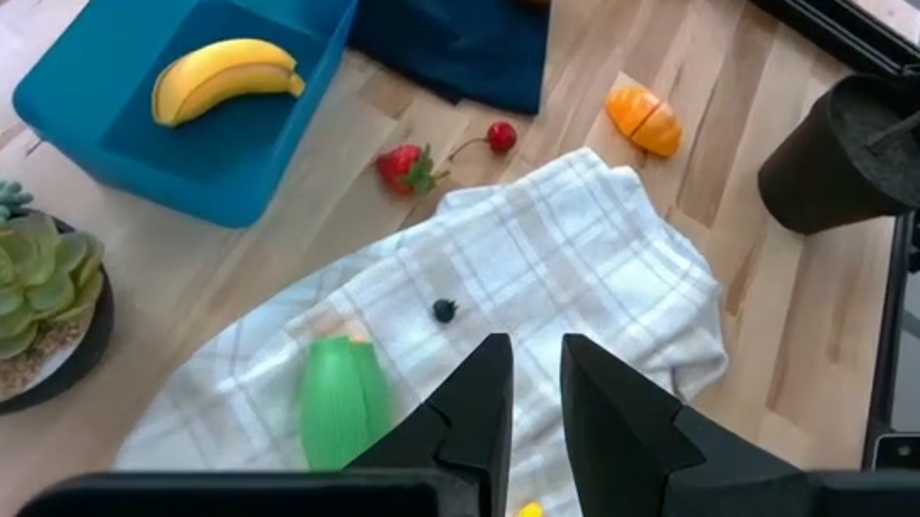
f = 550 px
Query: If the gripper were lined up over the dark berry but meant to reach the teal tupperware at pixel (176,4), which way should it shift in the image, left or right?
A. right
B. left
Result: B. left
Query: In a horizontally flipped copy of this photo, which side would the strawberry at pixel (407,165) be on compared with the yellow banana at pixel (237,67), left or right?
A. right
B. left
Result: B. left
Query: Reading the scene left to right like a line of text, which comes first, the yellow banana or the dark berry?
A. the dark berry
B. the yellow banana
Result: B. the yellow banana
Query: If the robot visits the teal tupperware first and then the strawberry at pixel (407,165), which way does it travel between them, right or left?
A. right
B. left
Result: A. right
